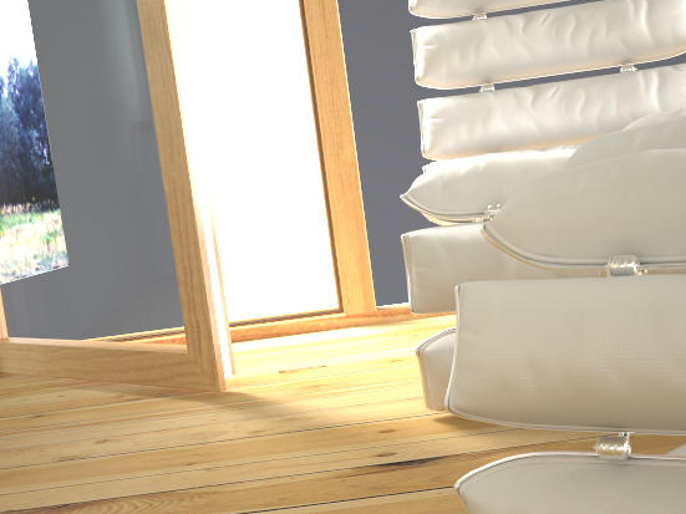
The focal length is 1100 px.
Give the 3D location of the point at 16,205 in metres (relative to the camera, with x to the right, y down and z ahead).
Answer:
(-0.75, -0.12, 2.51)

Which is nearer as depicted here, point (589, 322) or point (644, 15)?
point (589, 322)

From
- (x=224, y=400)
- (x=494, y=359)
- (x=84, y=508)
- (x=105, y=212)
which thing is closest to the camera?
(x=494, y=359)

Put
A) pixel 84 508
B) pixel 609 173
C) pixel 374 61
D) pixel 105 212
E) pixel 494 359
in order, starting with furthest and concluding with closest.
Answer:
pixel 374 61
pixel 105 212
pixel 84 508
pixel 609 173
pixel 494 359

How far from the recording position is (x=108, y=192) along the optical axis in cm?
225

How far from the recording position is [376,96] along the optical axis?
8.97ft

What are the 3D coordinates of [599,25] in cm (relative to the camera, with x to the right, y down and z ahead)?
(51, -46, 220)

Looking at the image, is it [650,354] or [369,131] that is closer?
[650,354]

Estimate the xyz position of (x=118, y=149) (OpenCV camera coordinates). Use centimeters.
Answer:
(-45, -21, 221)

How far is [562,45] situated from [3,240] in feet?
4.40

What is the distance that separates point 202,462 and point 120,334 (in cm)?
72

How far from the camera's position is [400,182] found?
2.75 m

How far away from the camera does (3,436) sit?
6.59 ft

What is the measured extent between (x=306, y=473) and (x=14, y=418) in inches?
34.2

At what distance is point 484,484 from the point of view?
978 mm

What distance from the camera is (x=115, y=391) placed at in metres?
2.31

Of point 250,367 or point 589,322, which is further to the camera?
point 250,367

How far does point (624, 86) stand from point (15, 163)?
1331 mm

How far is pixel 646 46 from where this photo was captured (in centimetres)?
220

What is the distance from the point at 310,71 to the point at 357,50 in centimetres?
13

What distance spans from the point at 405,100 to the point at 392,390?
3.22 ft

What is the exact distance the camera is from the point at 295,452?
5.39 feet

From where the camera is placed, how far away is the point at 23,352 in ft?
8.42
